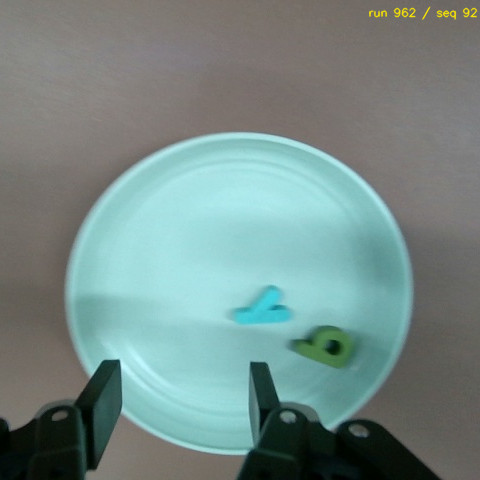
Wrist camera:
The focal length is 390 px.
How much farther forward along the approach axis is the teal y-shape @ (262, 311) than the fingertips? 7.9 centimetres along the approach axis.
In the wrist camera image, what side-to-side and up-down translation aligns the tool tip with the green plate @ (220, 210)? I'd say 1.6 centimetres to the right and 7.0 centimetres up.
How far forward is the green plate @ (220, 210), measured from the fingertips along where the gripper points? About 7.5 centimetres, forward only.
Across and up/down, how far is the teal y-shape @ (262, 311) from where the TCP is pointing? Approximately 4.3 centimetres to the right and 0.7 centimetres up.
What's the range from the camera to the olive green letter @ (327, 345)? I'd estimate 24.7 centimetres.
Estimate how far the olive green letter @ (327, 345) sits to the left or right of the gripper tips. 8.5 centimetres to the right, roughly.
